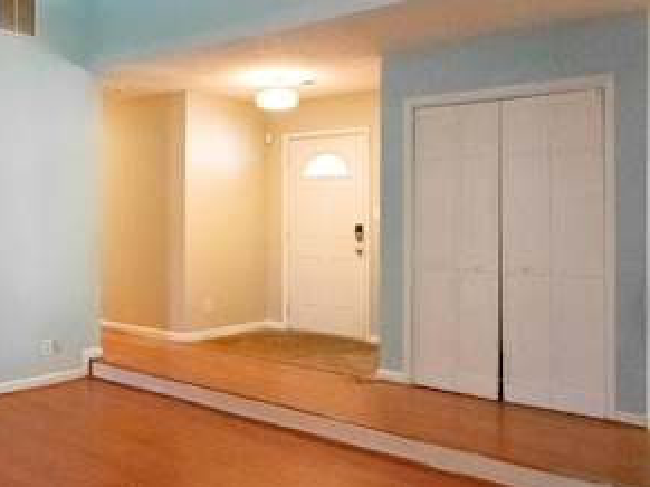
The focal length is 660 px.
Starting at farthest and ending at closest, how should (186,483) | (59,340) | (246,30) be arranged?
(59,340) > (246,30) > (186,483)

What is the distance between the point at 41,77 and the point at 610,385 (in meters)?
4.62

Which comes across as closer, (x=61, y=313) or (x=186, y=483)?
(x=186, y=483)

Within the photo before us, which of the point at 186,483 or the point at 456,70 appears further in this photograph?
the point at 456,70

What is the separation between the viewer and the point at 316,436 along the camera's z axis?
165 inches

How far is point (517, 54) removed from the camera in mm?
4582

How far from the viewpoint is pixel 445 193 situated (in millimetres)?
4919

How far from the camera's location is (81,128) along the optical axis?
540cm

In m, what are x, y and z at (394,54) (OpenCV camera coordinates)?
(0.49, -1.41, 5.03)

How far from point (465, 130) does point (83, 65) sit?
3167 millimetres

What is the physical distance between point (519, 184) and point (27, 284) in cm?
374

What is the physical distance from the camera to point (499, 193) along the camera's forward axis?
4.73 m

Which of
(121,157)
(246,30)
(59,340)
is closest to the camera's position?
(246,30)

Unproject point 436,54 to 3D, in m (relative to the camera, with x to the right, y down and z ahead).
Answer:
(0.77, -1.35, 4.88)

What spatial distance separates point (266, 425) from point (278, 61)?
2.78 m

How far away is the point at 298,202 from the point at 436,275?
257 centimetres

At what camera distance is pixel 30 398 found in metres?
4.78

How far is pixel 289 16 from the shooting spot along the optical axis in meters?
4.22

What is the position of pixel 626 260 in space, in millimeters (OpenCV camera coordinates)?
(1759, 94, 4280)

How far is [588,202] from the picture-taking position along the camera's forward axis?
4414 millimetres

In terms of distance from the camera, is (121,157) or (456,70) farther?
(121,157)

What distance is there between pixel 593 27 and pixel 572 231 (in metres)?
1.25

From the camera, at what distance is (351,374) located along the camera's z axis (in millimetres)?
5298
